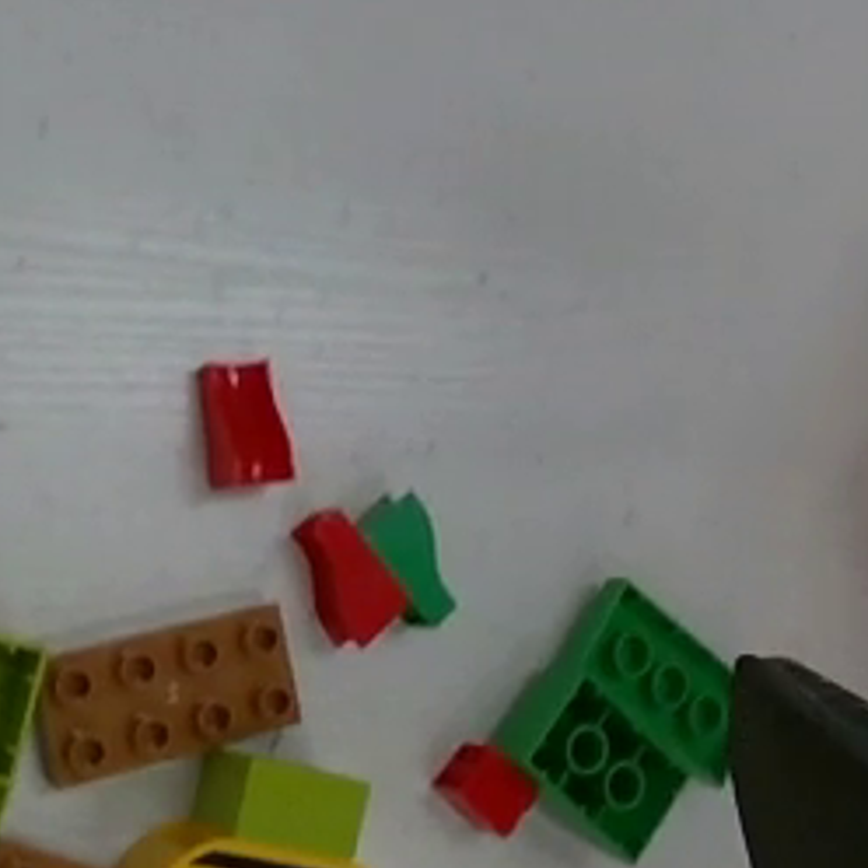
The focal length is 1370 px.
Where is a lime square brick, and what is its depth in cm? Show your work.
Pixel: (267, 799)
Opposite edges: (199, 782), (362, 822)
Span in the image = √((362 - 199)² + (822 - 782)²) = 168 px
Real span ≈ 4.1 cm
Distance = focal length × real span / span in the image = 1370 × 4.1 / 168 = 33.4 cm
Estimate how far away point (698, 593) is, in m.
0.416
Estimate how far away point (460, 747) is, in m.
0.377
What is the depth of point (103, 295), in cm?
33.8
